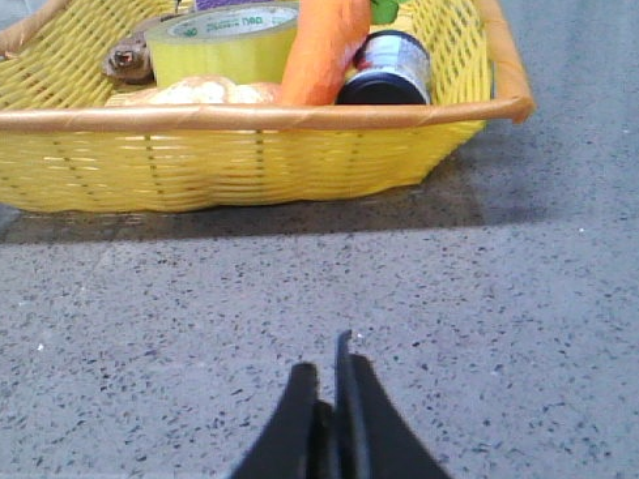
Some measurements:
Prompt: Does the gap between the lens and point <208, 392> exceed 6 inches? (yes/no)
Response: yes

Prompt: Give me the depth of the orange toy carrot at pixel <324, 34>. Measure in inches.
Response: about 12.3 inches

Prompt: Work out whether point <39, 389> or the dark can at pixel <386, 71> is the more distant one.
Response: the dark can at pixel <386, 71>

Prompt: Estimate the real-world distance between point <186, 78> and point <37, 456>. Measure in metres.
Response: about 0.169 metres

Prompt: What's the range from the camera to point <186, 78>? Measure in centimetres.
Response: about 29.0 centimetres

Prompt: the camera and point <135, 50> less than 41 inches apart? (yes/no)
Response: yes

